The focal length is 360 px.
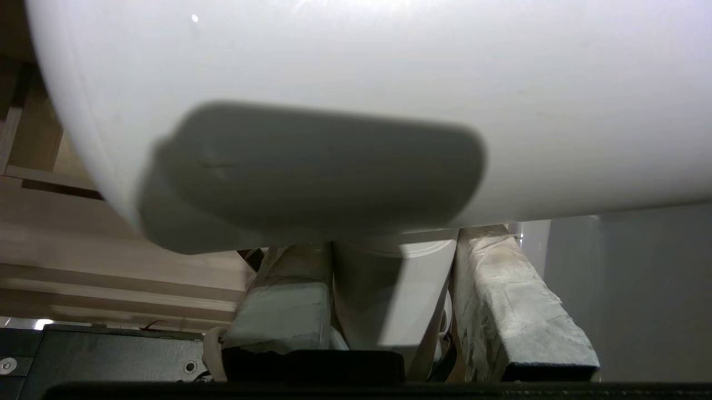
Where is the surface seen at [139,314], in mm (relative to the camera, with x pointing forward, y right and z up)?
(607, -374, -194)

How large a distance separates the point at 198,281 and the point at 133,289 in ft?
0.396

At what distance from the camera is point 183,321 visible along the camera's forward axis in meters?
0.618

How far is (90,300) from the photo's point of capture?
0.610m

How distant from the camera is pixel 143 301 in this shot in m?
0.646

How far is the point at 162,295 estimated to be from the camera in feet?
2.226

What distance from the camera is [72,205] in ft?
2.198

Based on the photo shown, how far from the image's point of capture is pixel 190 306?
0.665 m

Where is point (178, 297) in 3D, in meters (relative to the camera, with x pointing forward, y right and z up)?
(0.685, -0.346, -0.186)

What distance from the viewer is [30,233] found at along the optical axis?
0.653 m

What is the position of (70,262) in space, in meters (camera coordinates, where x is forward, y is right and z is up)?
(0.676, -0.550, -0.117)

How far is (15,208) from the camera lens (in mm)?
645

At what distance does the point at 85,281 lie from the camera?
658mm
